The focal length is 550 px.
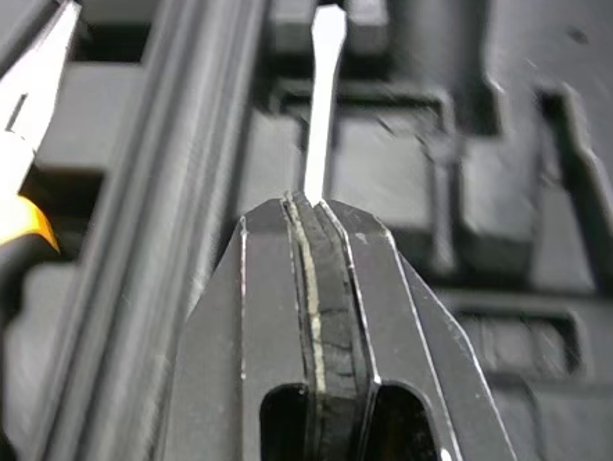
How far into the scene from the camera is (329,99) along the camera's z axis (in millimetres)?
135

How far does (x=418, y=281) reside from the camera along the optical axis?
0.225ft

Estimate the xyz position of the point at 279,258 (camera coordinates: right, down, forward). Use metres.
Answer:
(-0.004, 0.004, 0.069)

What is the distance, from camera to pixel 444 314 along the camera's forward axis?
65 mm

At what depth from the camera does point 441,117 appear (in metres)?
0.14

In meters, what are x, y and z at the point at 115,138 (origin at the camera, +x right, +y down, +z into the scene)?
(-0.045, -0.022, 0.125)

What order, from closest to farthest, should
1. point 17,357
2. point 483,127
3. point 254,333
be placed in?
point 254,333 < point 17,357 < point 483,127

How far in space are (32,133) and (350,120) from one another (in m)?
0.08

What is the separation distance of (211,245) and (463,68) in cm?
8.3

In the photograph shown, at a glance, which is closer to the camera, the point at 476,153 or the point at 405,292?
the point at 405,292

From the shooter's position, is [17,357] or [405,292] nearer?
[405,292]

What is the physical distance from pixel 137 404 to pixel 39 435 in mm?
18

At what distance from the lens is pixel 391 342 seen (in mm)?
61

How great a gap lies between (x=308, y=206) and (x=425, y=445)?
3.9 cm

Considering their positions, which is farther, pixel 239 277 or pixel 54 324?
pixel 54 324

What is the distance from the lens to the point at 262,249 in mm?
71

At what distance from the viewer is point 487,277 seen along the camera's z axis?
0.11 metres

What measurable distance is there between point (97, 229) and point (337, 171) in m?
0.05

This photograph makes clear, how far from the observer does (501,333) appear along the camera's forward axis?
10.8 centimetres

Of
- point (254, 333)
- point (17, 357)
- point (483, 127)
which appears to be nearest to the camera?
point (254, 333)

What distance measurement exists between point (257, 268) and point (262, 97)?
0.08m

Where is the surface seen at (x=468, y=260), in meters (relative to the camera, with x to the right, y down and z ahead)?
(0.033, 0.006, 0.113)

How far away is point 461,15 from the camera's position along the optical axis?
15.6cm
